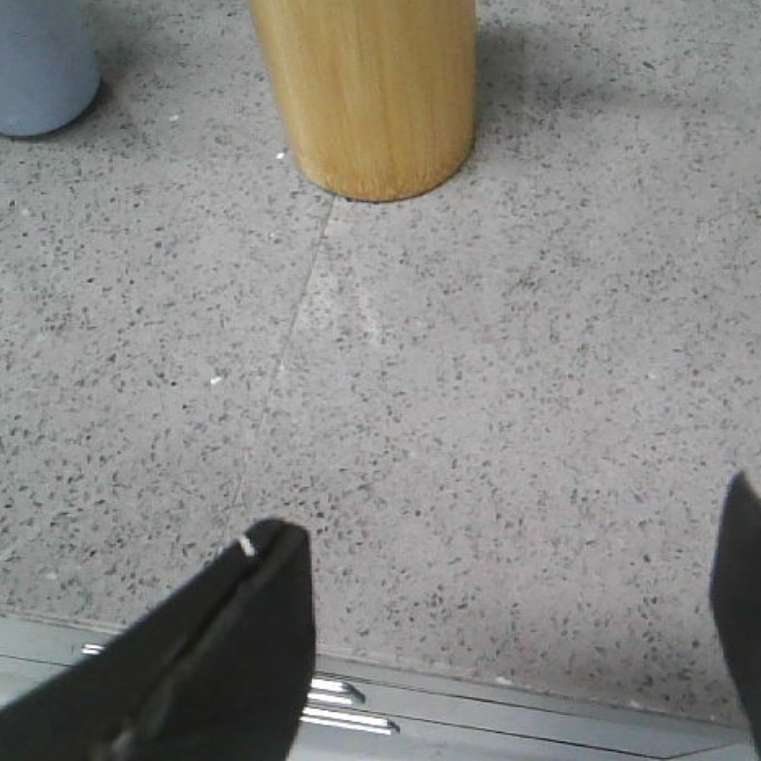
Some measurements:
Prompt: Is the bamboo cylinder located at (369, 54) at a distance of less than 10 cm from the tips of the gripper fingers? Reply YES or NO.
Response: NO.

